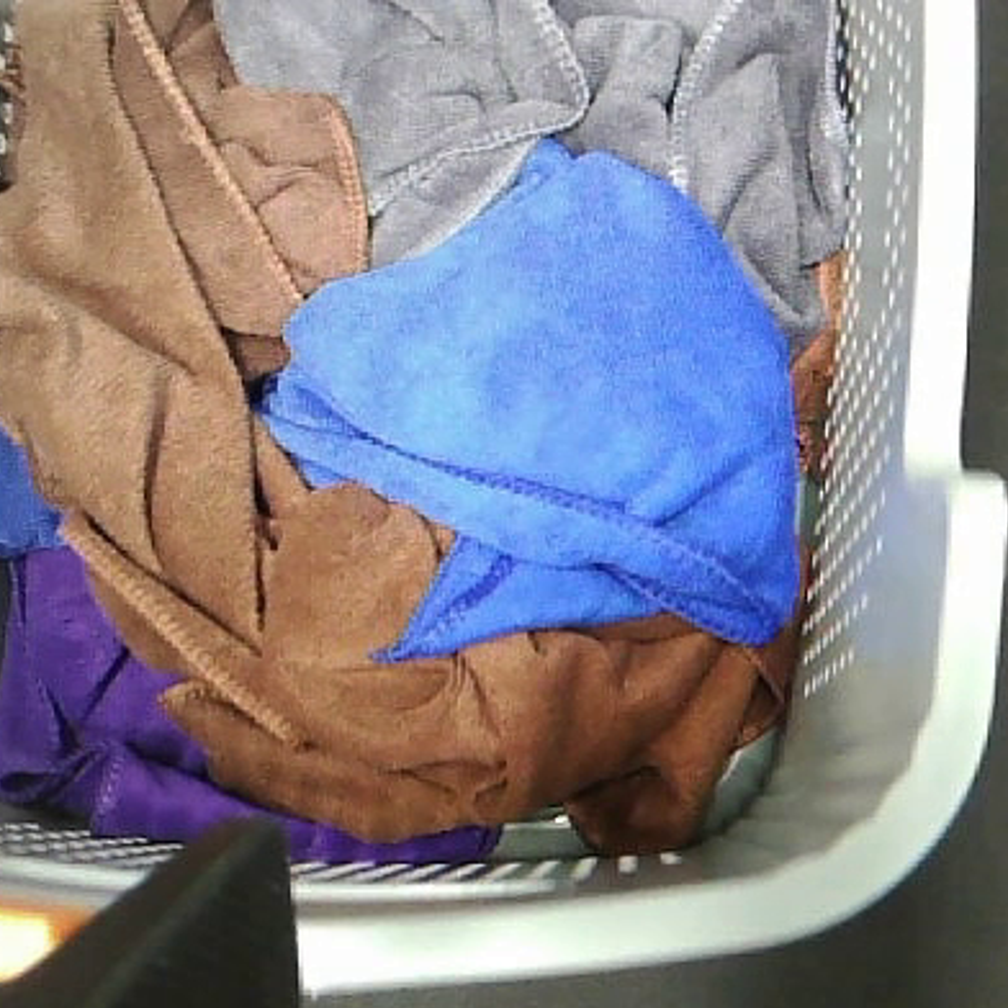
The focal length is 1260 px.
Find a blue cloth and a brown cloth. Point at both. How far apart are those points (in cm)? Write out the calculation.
Blue cloth: at (561, 384), depth: about 35.3 cm
Brown cloth: at (183, 199), depth: about 35.8 cm
Difference in the image plane: about 11.8 cm
Depth difference = 35.8 - 35.3 = 0.5 cm
Total distance = sqrt(difference in the image plane^2 + depth difference^2) = sqrt(11.8^2 + 0.5^2) = 11.8 cm
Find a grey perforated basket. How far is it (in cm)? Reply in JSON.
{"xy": [885, 731], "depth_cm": 23.1}
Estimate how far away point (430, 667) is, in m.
0.33
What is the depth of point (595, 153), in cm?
37.4
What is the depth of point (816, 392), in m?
0.38
